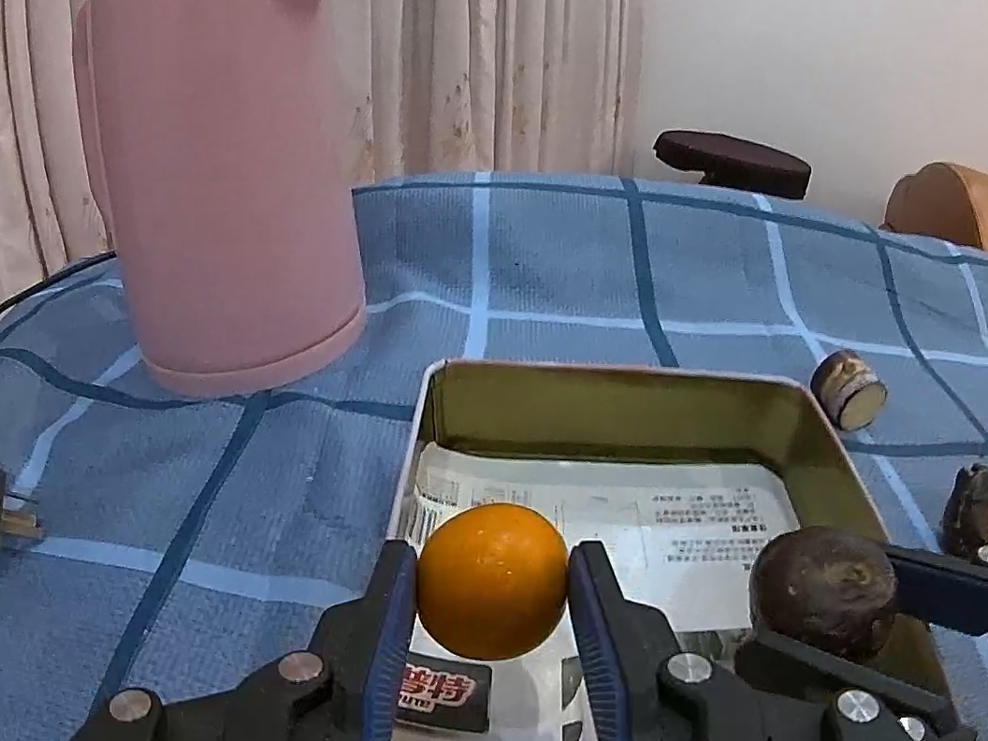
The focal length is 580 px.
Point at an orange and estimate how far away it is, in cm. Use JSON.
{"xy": [489, 586], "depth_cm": 11.1}
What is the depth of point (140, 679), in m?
0.141
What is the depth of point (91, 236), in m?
0.666
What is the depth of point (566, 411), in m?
0.221
